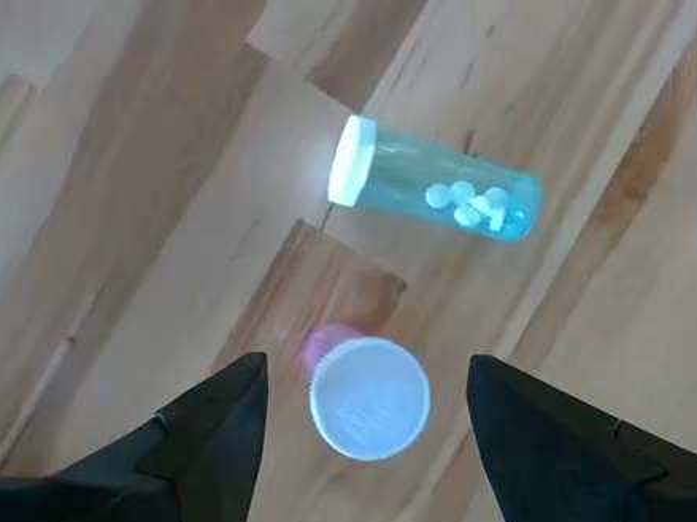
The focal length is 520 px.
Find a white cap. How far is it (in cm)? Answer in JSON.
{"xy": [370, 383], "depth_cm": 12.0}
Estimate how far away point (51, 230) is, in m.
0.16
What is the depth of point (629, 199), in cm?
19.0
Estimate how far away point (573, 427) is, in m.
0.07
